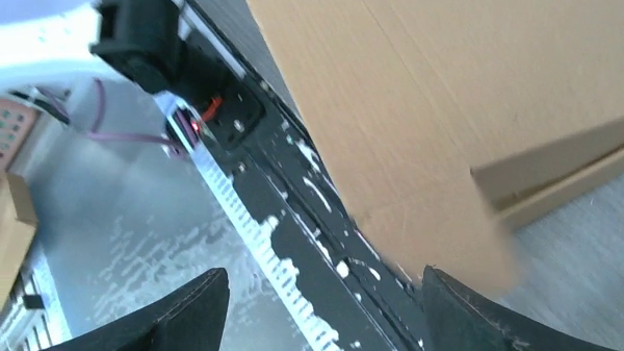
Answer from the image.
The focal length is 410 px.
Q: Check whether the cardboard at (463, 97) lies right of the TCP. (yes/no)
A: Yes.
Q: Tell me the along-axis distance from the gripper's tips to the cardboard at (463, 97). (in mm) Digits only.
A: 89
